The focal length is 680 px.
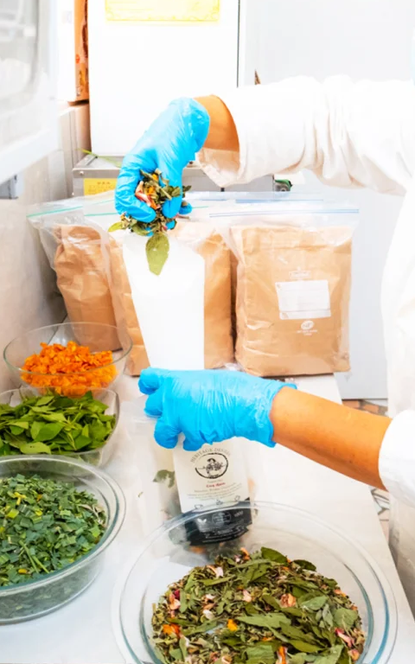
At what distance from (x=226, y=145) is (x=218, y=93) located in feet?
0.41

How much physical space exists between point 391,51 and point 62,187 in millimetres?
1533

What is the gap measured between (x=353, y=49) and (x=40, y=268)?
169 cm

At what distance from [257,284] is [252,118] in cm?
37

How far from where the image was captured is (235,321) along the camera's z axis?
1665 mm

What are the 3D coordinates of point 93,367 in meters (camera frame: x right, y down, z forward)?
(-0.23, 0.07, 1.35)

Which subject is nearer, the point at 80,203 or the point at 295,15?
the point at 80,203

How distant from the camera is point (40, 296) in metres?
1.72

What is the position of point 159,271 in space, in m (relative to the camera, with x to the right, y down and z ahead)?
(-0.07, -0.09, 1.04)

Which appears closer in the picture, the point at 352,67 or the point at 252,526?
the point at 252,526

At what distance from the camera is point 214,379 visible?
1028 millimetres

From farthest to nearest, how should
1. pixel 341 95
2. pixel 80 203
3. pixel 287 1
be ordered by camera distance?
pixel 287 1, pixel 80 203, pixel 341 95

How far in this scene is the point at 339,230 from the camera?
5.07ft

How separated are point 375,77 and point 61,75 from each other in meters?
1.39

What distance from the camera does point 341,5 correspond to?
8.59 ft

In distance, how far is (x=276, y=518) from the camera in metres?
1.07

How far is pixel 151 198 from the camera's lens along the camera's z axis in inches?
44.3

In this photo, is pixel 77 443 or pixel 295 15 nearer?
pixel 77 443

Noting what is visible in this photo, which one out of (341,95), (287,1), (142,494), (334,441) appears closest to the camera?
(334,441)

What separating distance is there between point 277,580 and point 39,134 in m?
0.68

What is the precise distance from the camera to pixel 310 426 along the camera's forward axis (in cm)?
95

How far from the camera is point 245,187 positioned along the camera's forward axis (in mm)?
1873

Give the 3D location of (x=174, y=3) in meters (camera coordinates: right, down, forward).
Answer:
(-0.09, -0.89, 1.79)
